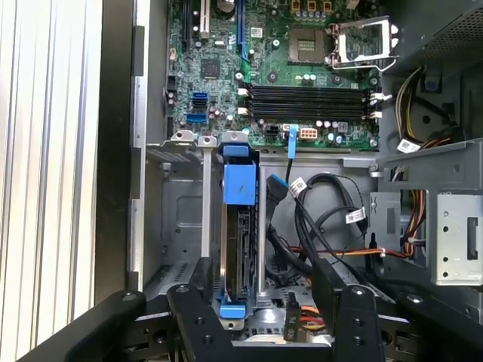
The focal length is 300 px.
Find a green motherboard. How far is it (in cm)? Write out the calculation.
Position in the image: (284, 50)
Edges: (168, 74), (377, 74)
Span in the image = 377 - 168 = 209 px
True span ≈ 24.1 cm
Distance = focal length · true span / span in the image = 300 · 24.1 / 209 = 34.6 cm
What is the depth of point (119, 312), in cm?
9.2
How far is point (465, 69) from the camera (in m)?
0.341
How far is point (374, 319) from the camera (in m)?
0.085
